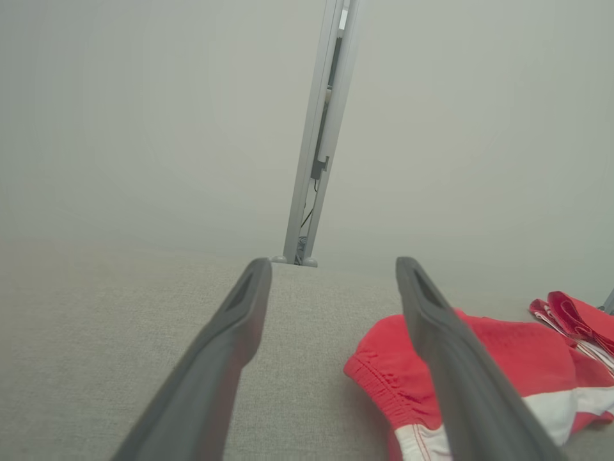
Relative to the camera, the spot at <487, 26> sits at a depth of 0.639 m.
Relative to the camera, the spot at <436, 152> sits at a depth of 0.734 m.
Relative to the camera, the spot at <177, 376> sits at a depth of 0.063 m.
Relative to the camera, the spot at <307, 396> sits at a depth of 0.257 m.
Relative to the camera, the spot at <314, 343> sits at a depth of 0.319 m.
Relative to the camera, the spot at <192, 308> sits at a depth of 0.346 m.
